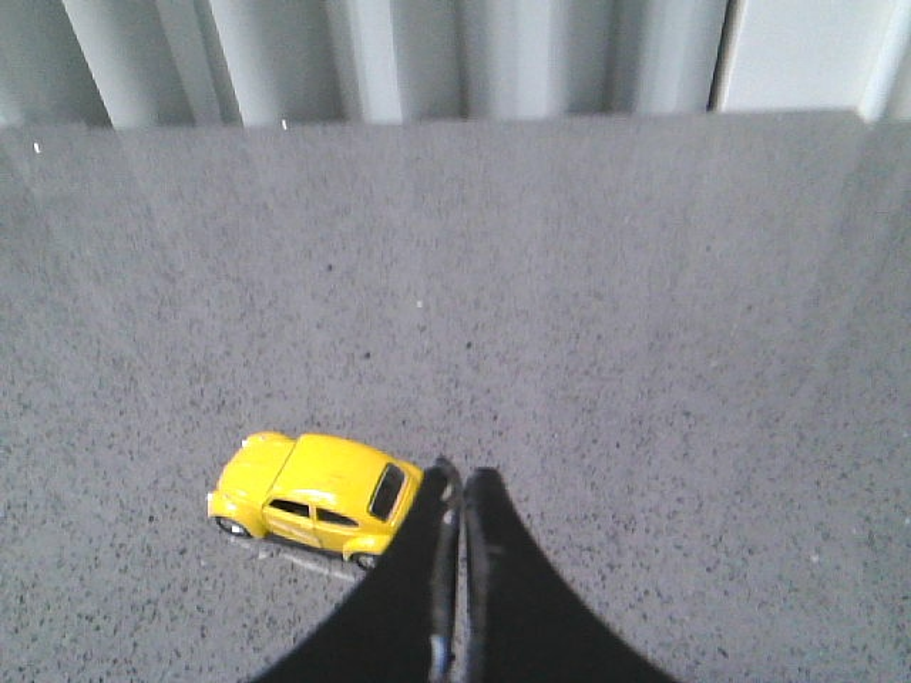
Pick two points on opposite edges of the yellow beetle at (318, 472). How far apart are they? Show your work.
Actual span ≈ 4.8 cm
Endpoints: (300, 542), (328, 435)
Span in the image = √((328 − 300)² + (542 − 435)²) = 111 px
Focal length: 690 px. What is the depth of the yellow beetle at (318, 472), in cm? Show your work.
Depth = focal length × actual span ÷ span in the image = 690 × 4.8 ÷ 111 = 29.8 cm
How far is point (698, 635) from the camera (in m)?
0.282
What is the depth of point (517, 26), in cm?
56.9
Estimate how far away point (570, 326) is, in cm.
41.4
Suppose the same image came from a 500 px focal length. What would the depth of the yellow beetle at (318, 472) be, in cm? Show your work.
Depth = focal length × actual span ÷ span in the image = 500 × 4.8 ÷ 111 = 21.6 cm
